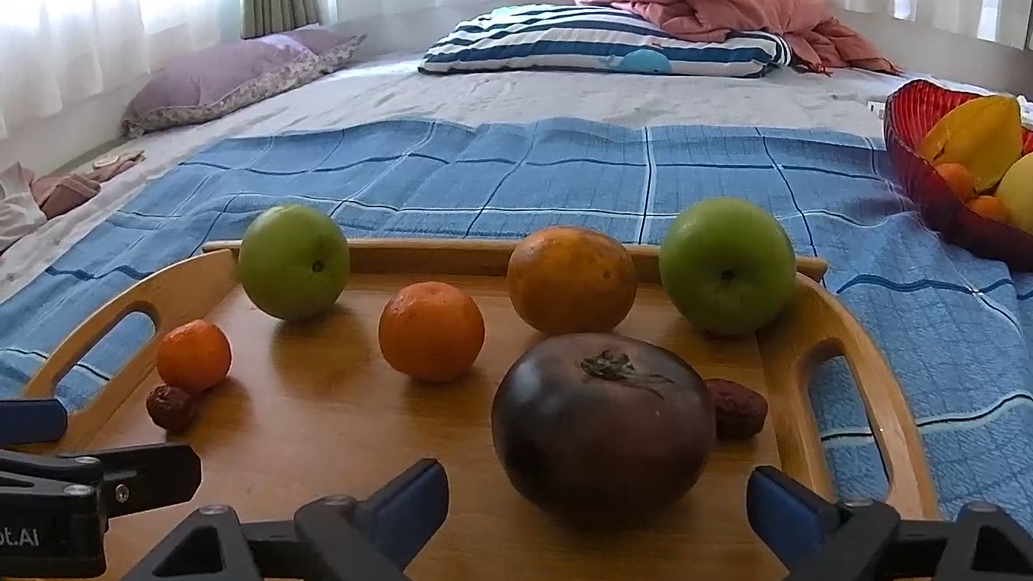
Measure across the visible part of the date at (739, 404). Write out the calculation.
Real size ≈ 2.1 cm
Opposite edges: (734, 382), (747, 440)
Apparent size = √((747 - 734)² + (440 - 382)²) = 59 px
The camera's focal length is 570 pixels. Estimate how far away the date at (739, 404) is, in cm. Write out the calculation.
Depth = focal length × real size / apparent size = 570 × 2.1 / 59 = 20.3 cm
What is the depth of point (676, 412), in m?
0.148
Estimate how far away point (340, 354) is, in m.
0.235
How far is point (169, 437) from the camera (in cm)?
18.6
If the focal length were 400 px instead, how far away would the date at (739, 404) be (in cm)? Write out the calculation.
Depth = focal length × real size / apparent size = 400 × 2.1 / 59 = 14.2 cm
